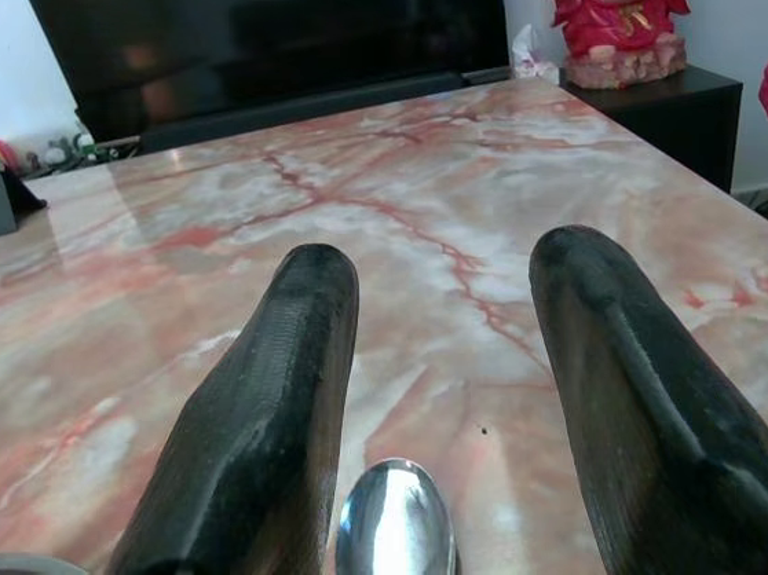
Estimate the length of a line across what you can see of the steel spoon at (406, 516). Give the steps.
Real span ~ 3.6 cm
Edges: (342, 516), (449, 516)
Span in pixels = 449 - 342 = 107 px
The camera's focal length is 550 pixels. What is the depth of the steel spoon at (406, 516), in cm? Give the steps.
Distance from the camera = focal length * real span / span in pixels = 550 * 3.6 / 107 = 18.5 cm
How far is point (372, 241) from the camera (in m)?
0.405
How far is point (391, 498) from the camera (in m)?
0.184
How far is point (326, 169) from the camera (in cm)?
56.8
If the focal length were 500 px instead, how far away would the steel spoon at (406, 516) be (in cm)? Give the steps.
Distance from the camera = focal length * real span / span in pixels = 500 * 3.6 / 107 = 16.8 cm
